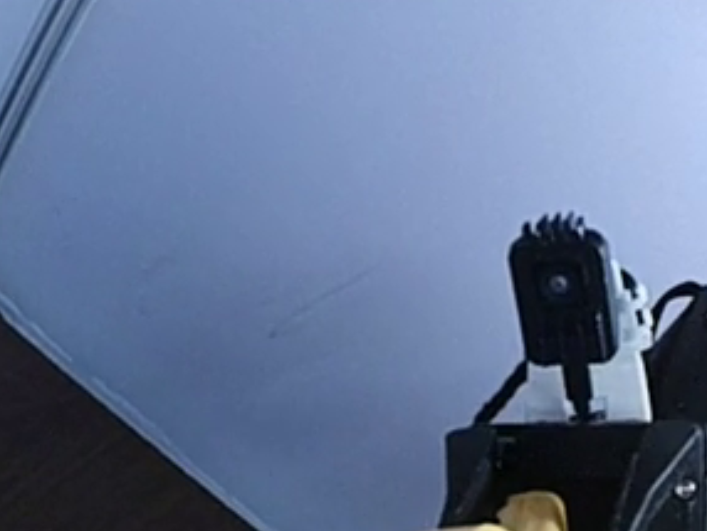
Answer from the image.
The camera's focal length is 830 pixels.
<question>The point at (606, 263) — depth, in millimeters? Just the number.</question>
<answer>287</answer>
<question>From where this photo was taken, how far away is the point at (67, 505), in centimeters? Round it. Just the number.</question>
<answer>66</answer>
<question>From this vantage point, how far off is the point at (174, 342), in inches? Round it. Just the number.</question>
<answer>34</answer>
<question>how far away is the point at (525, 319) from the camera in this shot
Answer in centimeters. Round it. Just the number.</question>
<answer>30</answer>
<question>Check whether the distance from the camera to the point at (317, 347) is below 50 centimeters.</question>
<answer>No</answer>
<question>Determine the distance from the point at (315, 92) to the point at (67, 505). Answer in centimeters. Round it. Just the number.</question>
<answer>44</answer>
